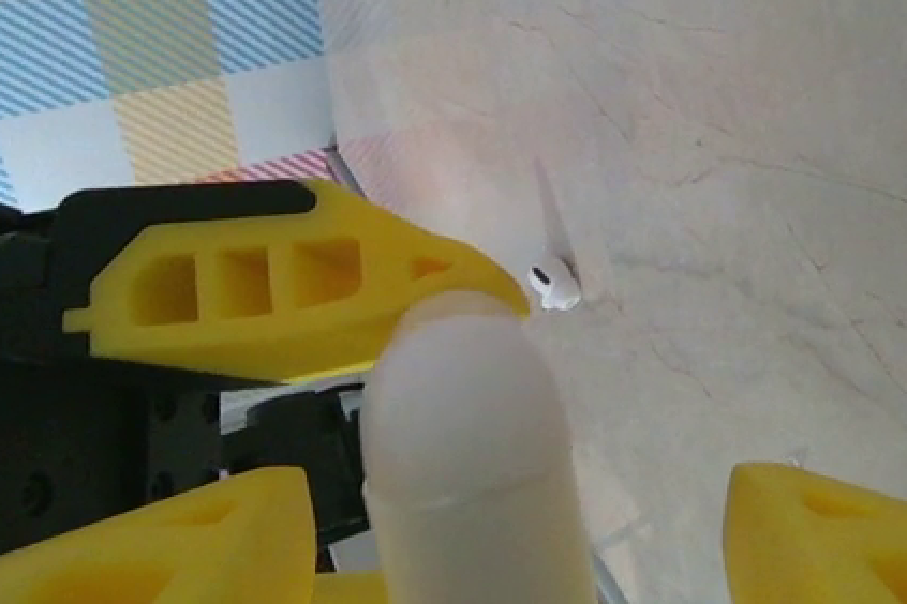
Horizontal side of the fingertips where the earbud at column 558, row 288 appears: right
the case at column 470, row 508 is the destination; in depth from the camera, the earbud at column 558, row 288 goes closer
